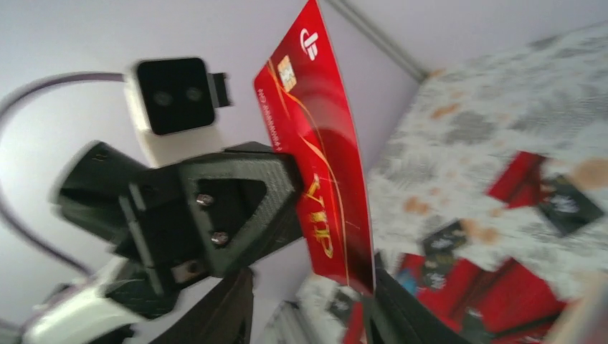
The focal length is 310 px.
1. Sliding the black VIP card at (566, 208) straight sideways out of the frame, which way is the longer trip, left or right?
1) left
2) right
1
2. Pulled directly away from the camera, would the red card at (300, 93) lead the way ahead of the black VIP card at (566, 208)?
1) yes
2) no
2
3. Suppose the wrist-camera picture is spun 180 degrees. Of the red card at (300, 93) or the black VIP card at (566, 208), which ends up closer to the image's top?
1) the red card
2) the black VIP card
2
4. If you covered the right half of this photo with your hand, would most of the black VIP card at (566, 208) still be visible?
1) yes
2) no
2
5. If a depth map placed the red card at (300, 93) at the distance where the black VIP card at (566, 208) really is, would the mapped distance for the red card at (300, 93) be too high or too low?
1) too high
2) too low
1
